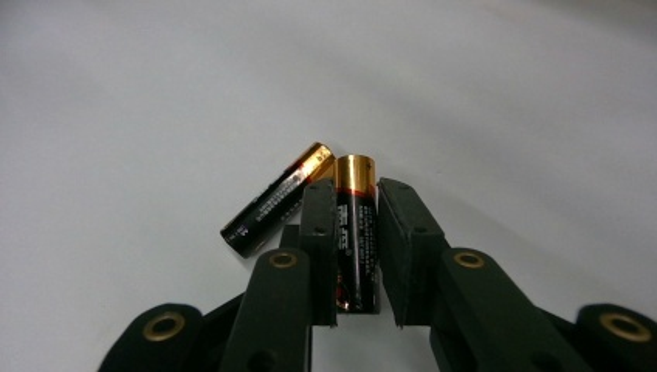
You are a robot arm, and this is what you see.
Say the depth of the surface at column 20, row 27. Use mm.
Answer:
212mm
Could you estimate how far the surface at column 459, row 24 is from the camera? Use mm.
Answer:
158mm
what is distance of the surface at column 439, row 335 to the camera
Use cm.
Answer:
7.0cm
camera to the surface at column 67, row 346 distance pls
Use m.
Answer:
0.120m
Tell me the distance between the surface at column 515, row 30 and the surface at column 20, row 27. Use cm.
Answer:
28.7cm
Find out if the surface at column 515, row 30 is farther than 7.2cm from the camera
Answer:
yes
